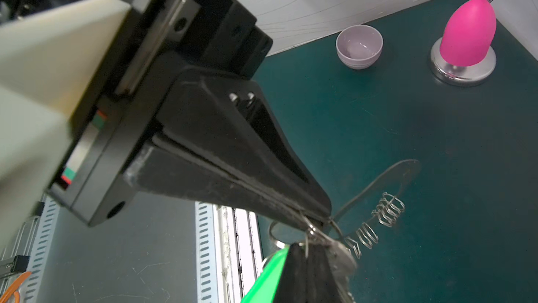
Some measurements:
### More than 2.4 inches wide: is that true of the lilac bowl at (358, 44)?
yes

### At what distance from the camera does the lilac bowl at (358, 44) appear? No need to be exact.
Roughly 28 inches.

